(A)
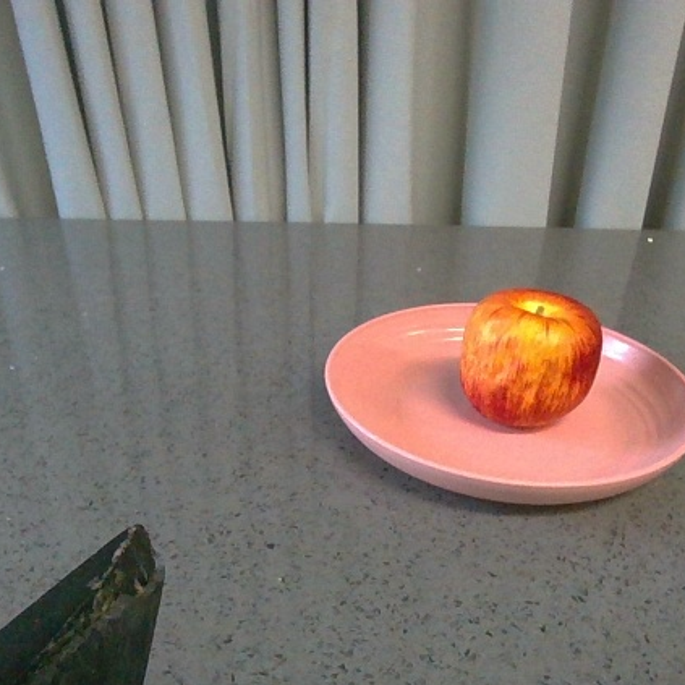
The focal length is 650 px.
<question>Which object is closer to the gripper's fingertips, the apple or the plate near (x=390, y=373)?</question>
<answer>the apple</answer>
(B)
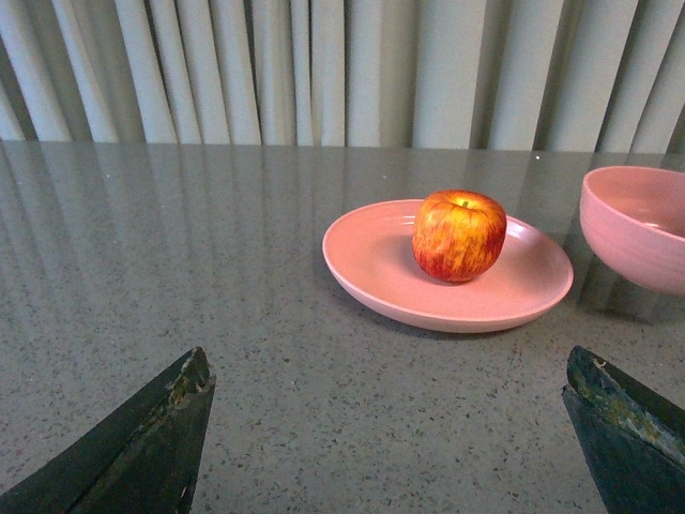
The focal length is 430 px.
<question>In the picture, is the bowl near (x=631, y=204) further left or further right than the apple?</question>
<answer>right</answer>
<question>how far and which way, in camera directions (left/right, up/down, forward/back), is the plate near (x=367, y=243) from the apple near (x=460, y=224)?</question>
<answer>left: 60 millimetres / down: 10 millimetres / forward: 85 millimetres</answer>
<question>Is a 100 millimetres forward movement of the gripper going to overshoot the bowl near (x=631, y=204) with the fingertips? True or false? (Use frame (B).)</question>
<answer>false</answer>
